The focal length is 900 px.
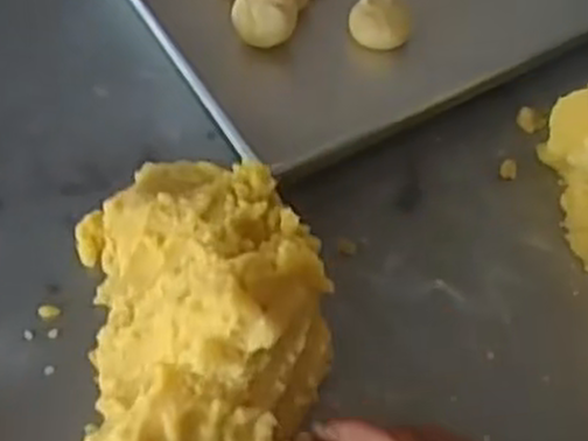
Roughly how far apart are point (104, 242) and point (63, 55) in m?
0.144

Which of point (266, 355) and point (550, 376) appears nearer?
point (266, 355)

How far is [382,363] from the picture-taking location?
0.470 meters

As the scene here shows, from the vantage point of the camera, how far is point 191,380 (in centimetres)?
41.5

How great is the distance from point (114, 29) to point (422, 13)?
0.206 meters

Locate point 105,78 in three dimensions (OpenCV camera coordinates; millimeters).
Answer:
(-116, -88, 567)

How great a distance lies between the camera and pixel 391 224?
51.9 cm

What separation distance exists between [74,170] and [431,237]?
21.5 centimetres

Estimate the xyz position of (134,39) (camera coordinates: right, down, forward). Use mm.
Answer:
(-99, -114, 573)

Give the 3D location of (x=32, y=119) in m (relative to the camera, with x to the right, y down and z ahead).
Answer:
(-0.157, -0.061, 0.558)

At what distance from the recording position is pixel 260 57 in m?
0.591

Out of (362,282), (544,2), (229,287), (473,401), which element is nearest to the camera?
(229,287)

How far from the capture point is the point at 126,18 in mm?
577

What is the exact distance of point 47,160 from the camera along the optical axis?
0.548 meters

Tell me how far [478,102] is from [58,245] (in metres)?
0.266

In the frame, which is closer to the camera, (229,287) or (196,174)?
(229,287)

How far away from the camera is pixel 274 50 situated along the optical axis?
0.592m

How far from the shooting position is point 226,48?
1.954 ft

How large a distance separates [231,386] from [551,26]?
33.9 cm

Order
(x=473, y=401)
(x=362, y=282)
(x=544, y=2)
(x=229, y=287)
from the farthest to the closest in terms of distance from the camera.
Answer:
(x=544, y=2)
(x=362, y=282)
(x=473, y=401)
(x=229, y=287)

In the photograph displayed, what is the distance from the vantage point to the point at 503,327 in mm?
479

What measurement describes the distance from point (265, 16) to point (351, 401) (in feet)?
0.826

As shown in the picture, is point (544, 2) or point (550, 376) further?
point (544, 2)
